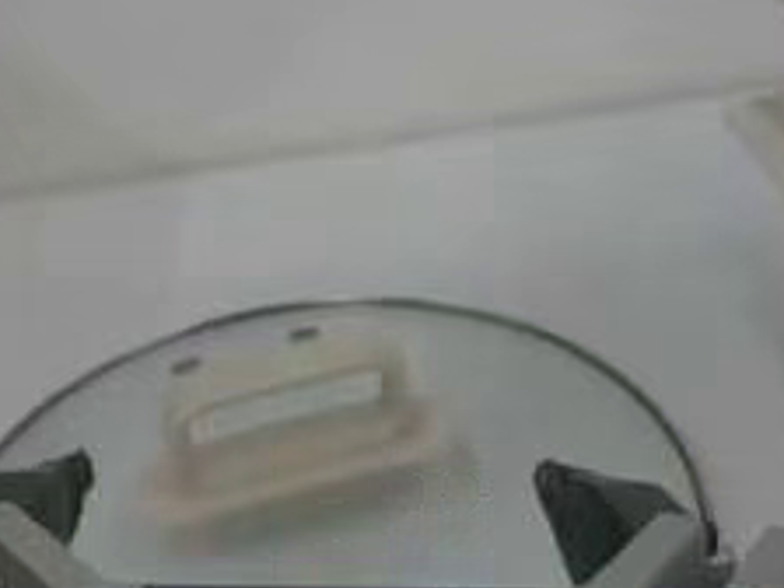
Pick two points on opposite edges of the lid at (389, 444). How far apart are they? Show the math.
True span ≈ 27.3 cm
Edge pixels: (9, 439), (684, 449)
Apparent span = sqrt((684 - 9)^2 + (449 - 439)^2) = 675 px
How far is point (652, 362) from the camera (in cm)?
47.5
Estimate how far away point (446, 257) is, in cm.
57.3
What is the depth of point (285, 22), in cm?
67.2
